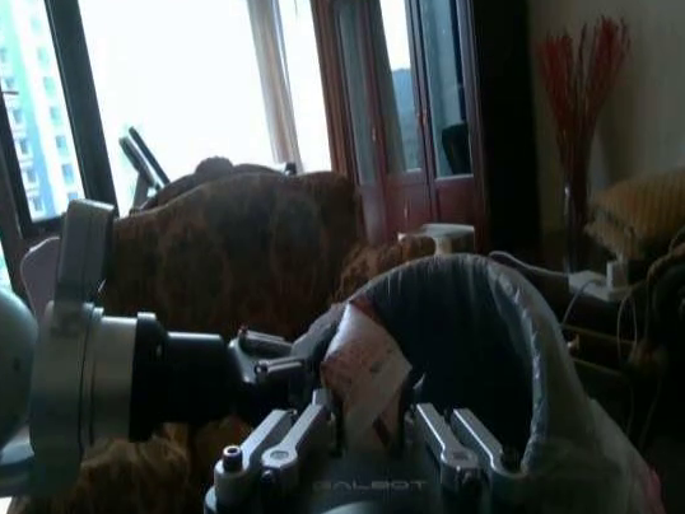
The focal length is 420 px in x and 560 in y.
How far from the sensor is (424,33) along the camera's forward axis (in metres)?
2.45

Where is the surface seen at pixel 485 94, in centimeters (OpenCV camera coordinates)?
(75.3, -64.0, 218.9)

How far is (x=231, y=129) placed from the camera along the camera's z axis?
3326mm

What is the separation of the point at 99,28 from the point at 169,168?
0.86m

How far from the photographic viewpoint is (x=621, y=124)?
1.97 meters

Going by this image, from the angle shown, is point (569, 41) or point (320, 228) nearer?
point (320, 228)

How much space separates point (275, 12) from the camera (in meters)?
3.26

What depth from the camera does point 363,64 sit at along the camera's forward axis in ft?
9.98

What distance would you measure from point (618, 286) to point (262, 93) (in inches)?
105.97

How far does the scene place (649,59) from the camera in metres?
1.83

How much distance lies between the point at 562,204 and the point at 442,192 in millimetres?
651

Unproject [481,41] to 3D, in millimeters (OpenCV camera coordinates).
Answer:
(722, -838, 2157)

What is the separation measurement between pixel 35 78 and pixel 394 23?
2.48 meters

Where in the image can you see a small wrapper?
[363,367]

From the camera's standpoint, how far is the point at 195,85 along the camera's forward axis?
3.22 m

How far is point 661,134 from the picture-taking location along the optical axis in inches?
72.19

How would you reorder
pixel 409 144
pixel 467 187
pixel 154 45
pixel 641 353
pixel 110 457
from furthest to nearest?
pixel 154 45
pixel 409 144
pixel 467 187
pixel 641 353
pixel 110 457

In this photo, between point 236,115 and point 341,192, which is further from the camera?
point 236,115
